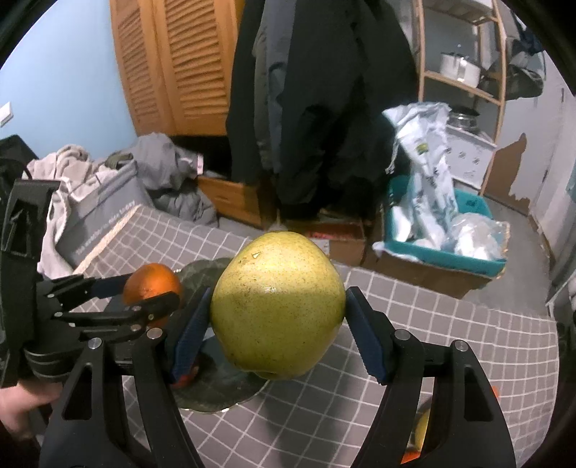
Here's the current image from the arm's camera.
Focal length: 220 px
Q: Between point (278, 77) and point (384, 264), how far is it in centimetres? Round it.
A: Roughly 50 centimetres
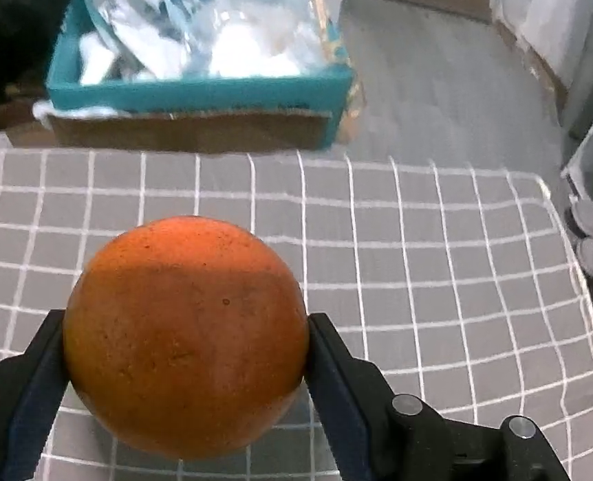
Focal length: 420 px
Q: Between point (137, 365) and point (532, 304), how far is it in centimetres? Round it.
A: Roughly 32 centimetres
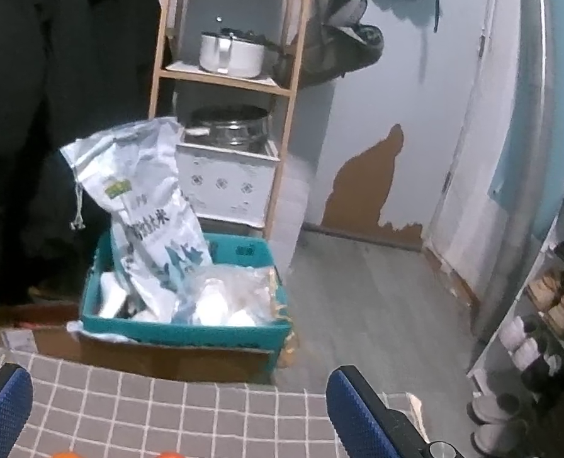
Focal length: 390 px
Q: Between point (232, 138) and point (43, 181), how far is it in centimetres? Round it.
A: Roughly 44 centimetres
